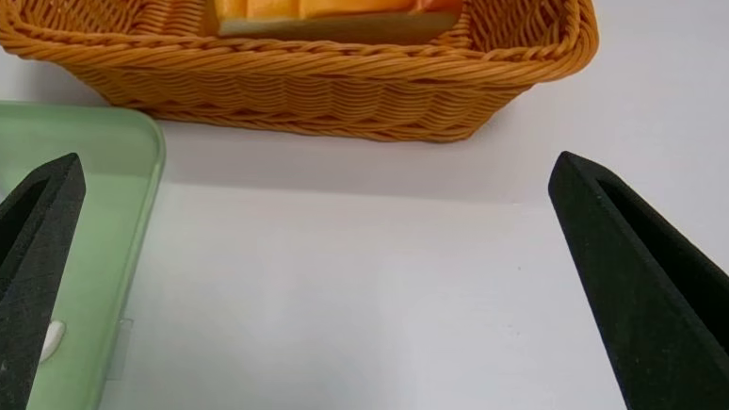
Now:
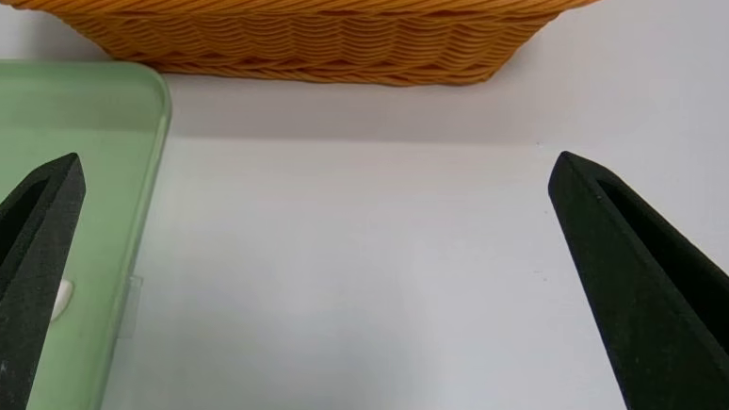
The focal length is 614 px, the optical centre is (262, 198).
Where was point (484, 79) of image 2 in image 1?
[464, 138]
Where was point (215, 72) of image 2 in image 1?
[208, 120]
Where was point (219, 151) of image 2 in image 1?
[210, 198]
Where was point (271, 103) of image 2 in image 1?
[261, 153]
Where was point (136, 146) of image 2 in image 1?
[130, 190]
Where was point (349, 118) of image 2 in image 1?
[336, 170]
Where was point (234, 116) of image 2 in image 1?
[225, 164]
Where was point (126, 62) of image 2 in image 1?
[123, 108]
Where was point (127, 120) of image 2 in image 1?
[122, 164]
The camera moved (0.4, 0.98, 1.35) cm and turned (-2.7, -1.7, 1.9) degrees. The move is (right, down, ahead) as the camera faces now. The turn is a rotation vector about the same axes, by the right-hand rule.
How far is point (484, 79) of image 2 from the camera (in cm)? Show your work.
Same point in image 1: (464, 138)
Lens distortion: small
Corrected for the turn = (464, 138) rotated by (2.7, 1.7, -1.9) degrees = (483, 101)
Disparity in y = 101 - 79 = 22 px
Pixels from centre = 101 - 198 = -97 px
Depth = (focal length × move down - pixels from centre × move ahead) / disparity = (614 × 0.98 - (-97) × 1.35) / 22 = (601.72 - (-130.95)) / 22 = 732.67 / 22 = 33.3 cm
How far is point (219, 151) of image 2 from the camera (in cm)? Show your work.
Same point in image 1: (210, 198)
Lens distortion: small
Corrected for the turn = (210, 198) rotated by (2.7, 1.7, -1.9) degrees = (228, 170)
Disparity in y = 170 - 151 = 19 px
Pixels from centre = 170 - 198 = -28 px
Depth = (focal length × move down - pixels from centre × move ahead) / disparity = (614 × 0.98 - (-28) × 1.35) / 19 = (601.72 - (-37.8)) / 19 = 639.52 / 19 = 33.7 cm
